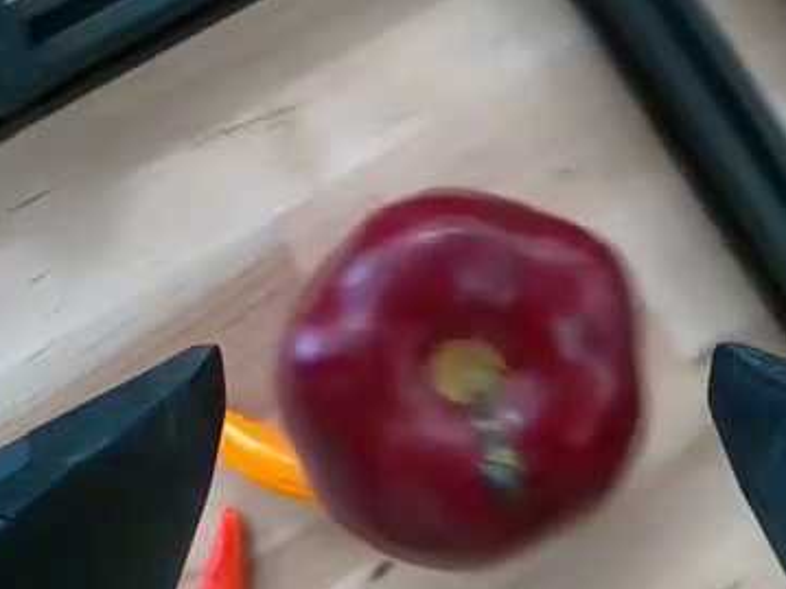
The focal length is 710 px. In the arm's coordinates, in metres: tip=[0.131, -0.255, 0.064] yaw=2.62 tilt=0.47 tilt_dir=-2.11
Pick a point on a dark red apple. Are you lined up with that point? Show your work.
Dark red apple: at (463, 373)
Spot straight below the gripper: (483, 375)
Offset right in the image ~ -0.003 m
Offset up in the image ~ 0.001 m
Image right, in the arm's axes = (cos(yaw), sin(yaw)) = (cos(2.62), sin(2.62)) = (-0.867, 0.498)
Image up, in the arm's axes = (-sin(yaw), cos(yaw)) = (-0.498, -0.867)
Move = offset right * image right + offset up * image up = -0.003 * (-0.867, 0.498) + 0.001 * (-0.498, -0.867) = (0.002, -0.002) m
Goal = tip + move = (0.131, -0.255) + (0.002, -0.002) = (0.133, -0.257) m
Length of the move = sqrt(0.002**2 + (-0.002)**2) = 0.003 m
Lined up (within 0.02 m)? 0.003 < 0.02, so yes
